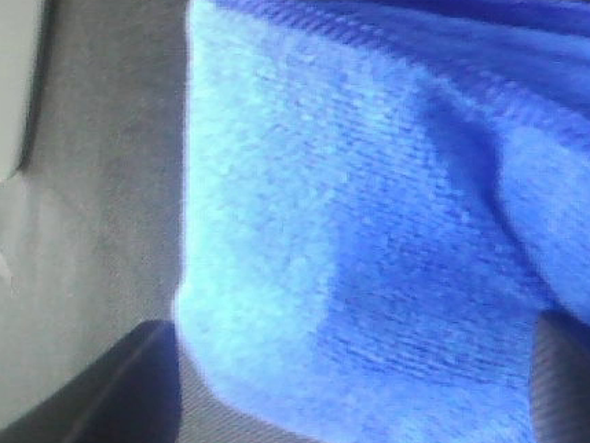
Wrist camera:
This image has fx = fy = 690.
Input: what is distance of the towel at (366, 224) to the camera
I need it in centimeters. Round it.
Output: 13 centimeters
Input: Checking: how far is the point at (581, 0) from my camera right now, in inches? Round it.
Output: 5 inches
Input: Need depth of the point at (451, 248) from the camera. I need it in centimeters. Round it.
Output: 12 centimeters
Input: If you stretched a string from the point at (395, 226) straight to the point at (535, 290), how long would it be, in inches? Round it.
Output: 1 inch
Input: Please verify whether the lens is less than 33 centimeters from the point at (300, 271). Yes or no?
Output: Yes
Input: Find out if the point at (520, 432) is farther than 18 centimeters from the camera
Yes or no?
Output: No
